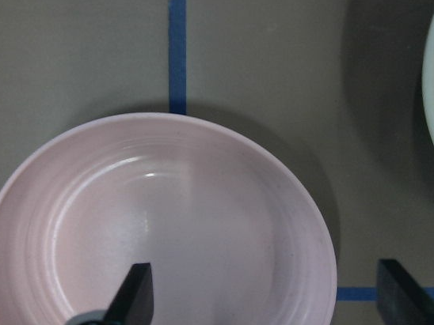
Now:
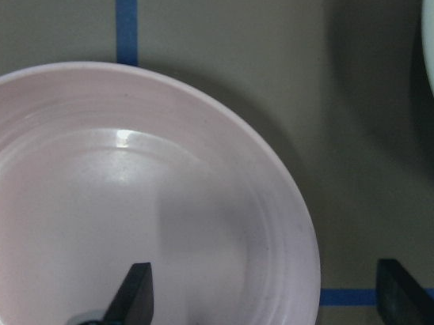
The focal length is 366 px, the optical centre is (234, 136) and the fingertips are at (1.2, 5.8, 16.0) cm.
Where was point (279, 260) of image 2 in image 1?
[302, 264]
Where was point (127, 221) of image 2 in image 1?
[176, 233]
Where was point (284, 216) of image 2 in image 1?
[307, 229]
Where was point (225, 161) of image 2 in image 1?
[258, 185]
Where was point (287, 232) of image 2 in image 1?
[309, 242]
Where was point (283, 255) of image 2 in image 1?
[305, 261]
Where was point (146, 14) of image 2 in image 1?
[193, 67]
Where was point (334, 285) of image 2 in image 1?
[349, 284]
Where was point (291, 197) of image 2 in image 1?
[312, 214]
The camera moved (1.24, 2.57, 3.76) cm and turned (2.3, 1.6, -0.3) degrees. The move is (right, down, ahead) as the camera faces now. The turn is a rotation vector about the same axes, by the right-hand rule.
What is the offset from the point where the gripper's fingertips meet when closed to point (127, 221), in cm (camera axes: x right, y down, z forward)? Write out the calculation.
Same point in image 1: (176, 233)
Lens distortion: small
Without the rotation = (176, 233) rotated by (-2.3, -1.6, 0.3) degrees = (164, 249)
Shift in x = 164 - 127 = 37 px
Pixels from centre = 164 - 234 = -70 px
Depth = (focal length * move right - pixels from centre * move ahead) / shift = (366 * 1.24 - (-70) * 3.76) / 37 = (453.84 - (-263.2)) / 37 = 717.04 / 37 = 19.4 cm
Right of the camera = (x - centre x) * depth / focal length = (127 - 234) * 19.4 / 366 = -5.7 cm
Down from the camera = (y - centre y) * depth / focal length = (221 - 136) * 19.4 / 366 = 4.5 cm
From the fingertips = (right, down, depth) - fingertips = (-5.7, 4.5, 19.4) - (1.2, 5.8, 16.0) = (-6.9, -1.3, 3.4) cm
Between the fingers? no
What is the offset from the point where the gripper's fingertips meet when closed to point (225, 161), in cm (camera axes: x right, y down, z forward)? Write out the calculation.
Same point in image 1: (258, 185)
Lens distortion: small
Without the rotation = (258, 185) rotated by (-2.3, -1.6, 0.3) degrees = (248, 200)
Shift in y = 200 - 161 = 39 px
Pixels from centre = 200 - 136 = 64 px
Depth = (focal length * move down - pixels from centre * move ahead) / shift = (366 * 2.57 - 64 * 3.76) / 39 = (940.62 - 240.64) / 39 = 699.98 / 39 = 17.9 cm
Right of the camera = (x - centre x) * depth / focal length = (225 - 234) * 17.9 / 366 = -0.4 cm
Down from the camera = (y - centre y) * depth / focal length = (161 - 136) * 17.9 / 366 = 1.2 cm
From the fingertips = (right, down, depth) - fingertips = (-0.4, 1.2, 17.9) - (1.2, 5.8, 16.0) = (-1.6, -4.6, 1.9) cm
Between the fingers? no
